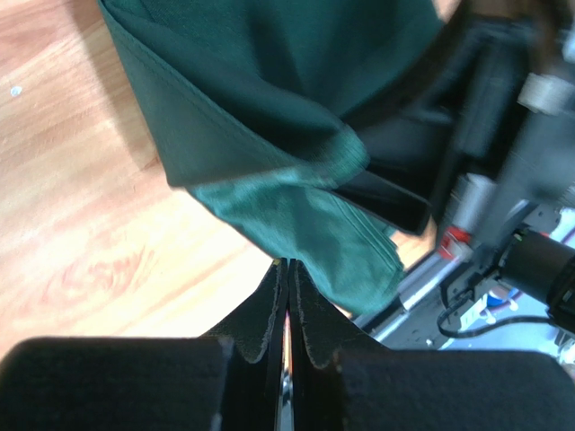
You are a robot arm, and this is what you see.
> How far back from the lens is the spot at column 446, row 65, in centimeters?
12.6
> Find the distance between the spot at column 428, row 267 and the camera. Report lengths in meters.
0.359
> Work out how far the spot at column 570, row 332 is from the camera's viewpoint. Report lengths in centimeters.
34.2
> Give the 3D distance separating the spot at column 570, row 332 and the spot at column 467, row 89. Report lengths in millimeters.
322
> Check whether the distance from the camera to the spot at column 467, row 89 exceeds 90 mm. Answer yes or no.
yes
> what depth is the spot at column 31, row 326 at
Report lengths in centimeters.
18.2
